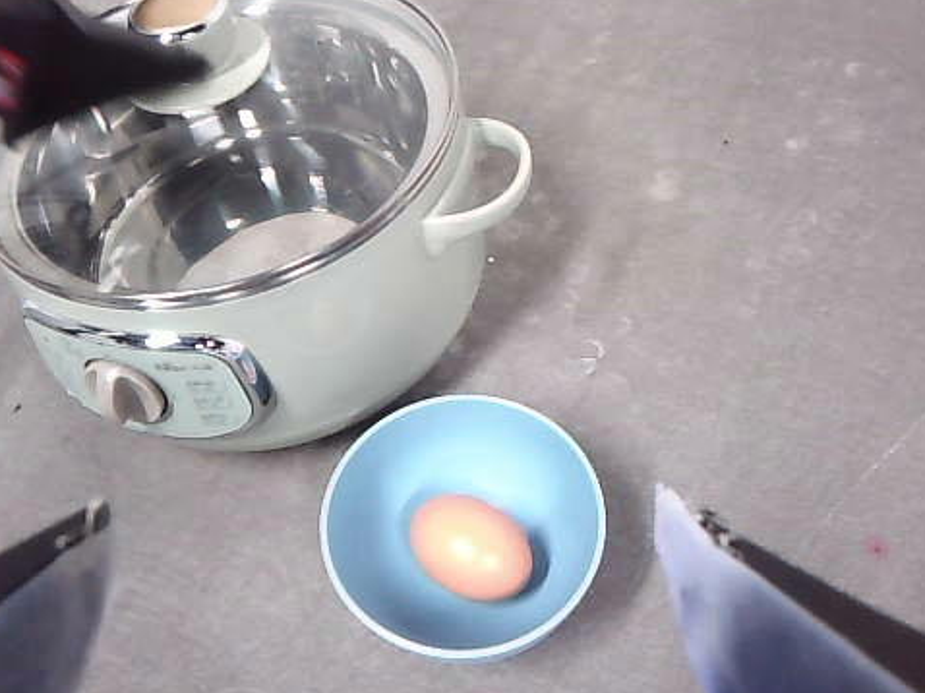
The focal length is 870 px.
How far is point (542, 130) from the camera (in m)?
0.582
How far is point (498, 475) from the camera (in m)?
0.415
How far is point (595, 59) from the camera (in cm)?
61.6
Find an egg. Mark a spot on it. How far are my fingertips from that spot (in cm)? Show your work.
Where the fingertips would meet: pixel (394, 525), depth ~ 13.4 cm
Egg: pixel (471, 548), depth ~ 37.8 cm
Forward = object depth - fingertip depth = 37.8 - 13.4 = 24.4 cm
Right of the fingertips ~ 3.3 cm
Down from the fingertips ~ 5.7 cm
Straight-line distance = sqrt(forward**2 + right**2 + down**2) = sqrt(24.4**2 + 3.3**2 + 5.7**2) = 25.3 cm
